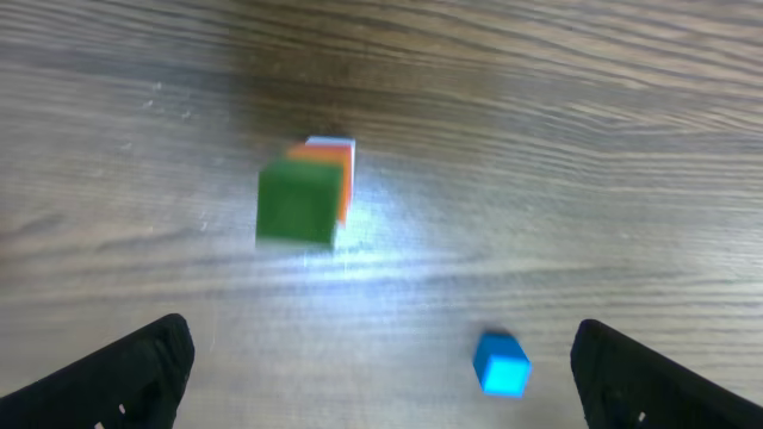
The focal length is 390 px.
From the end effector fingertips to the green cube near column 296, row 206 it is five centimetres.
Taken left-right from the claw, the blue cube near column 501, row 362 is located seven centimetres to the right.
